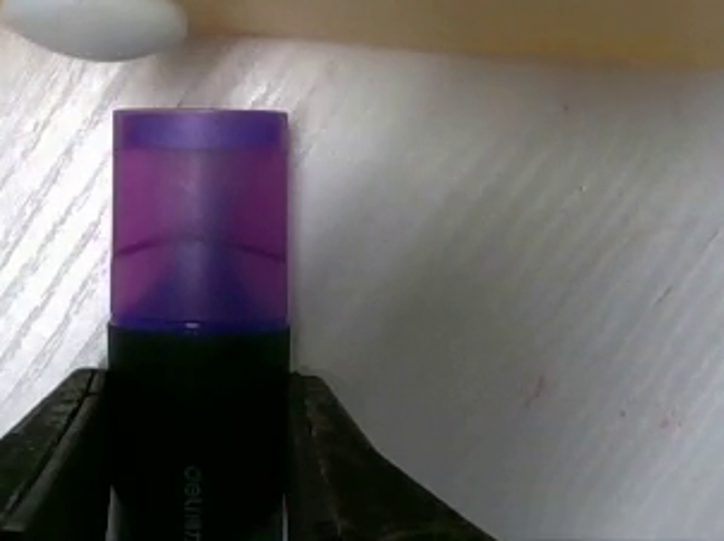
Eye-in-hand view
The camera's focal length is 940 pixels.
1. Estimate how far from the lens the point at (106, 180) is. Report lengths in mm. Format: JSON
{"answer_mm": 146}
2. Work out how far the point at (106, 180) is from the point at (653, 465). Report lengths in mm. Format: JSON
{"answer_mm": 99}
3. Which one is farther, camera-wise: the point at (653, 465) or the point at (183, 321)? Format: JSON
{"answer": "point at (653, 465)"}
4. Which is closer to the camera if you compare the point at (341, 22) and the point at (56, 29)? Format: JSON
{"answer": "point at (56, 29)"}
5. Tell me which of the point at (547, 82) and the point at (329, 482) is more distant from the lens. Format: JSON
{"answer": "point at (547, 82)"}
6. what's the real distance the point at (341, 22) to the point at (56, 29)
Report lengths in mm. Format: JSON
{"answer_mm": 44}
